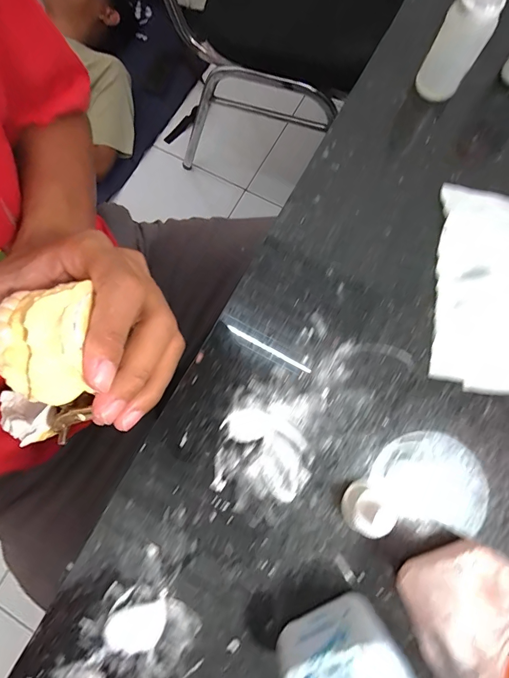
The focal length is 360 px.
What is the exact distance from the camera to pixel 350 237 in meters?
0.197

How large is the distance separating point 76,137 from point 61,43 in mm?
67

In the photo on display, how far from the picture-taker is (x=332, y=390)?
18.0 centimetres

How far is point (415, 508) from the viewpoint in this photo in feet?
0.556

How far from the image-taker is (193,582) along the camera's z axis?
16.4 cm

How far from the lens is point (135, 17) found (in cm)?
113.0

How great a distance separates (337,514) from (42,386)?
0.460 ft

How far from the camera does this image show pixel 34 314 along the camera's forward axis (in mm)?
139

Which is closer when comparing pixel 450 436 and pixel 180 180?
pixel 450 436

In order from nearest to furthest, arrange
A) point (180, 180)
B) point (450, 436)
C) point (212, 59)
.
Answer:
point (450, 436) → point (212, 59) → point (180, 180)

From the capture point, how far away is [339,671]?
129mm

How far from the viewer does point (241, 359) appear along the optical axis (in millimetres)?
184

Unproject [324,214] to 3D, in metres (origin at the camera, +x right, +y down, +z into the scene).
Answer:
(0.039, -0.070, 0.199)

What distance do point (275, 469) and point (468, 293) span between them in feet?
0.436

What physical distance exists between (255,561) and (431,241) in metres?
0.182

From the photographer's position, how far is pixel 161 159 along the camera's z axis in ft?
3.593

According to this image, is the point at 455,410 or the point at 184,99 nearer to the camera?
the point at 455,410

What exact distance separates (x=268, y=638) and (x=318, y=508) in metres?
0.055

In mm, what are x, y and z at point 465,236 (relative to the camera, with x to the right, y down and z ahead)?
(111, -55, 191)

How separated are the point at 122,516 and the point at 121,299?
9.9cm

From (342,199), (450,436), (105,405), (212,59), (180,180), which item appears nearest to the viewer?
(105,405)

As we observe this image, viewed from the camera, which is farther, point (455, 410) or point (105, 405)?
point (455, 410)

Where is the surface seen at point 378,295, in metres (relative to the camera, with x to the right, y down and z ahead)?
(0.065, -0.023, 0.192)
